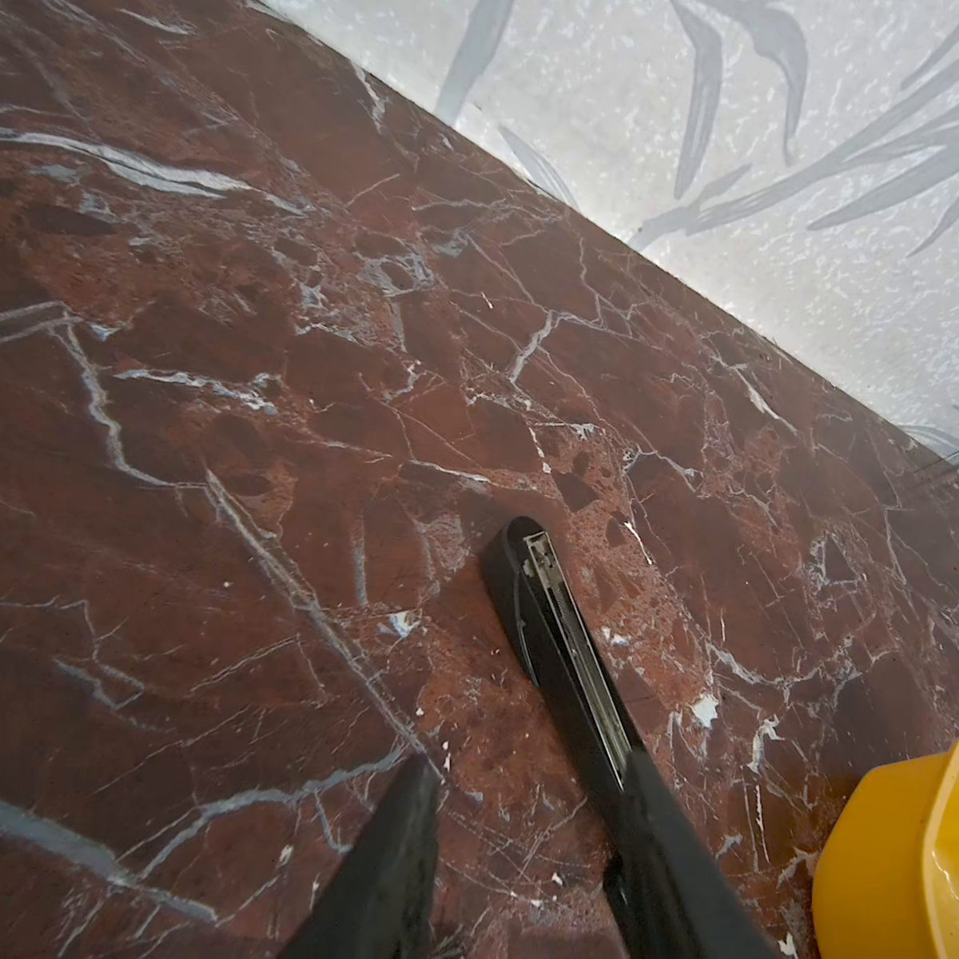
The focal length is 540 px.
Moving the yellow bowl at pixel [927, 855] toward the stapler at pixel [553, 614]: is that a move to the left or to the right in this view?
Left.

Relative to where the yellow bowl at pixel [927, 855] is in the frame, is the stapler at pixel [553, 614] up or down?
Up.

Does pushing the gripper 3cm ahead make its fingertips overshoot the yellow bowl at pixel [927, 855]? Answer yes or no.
No.

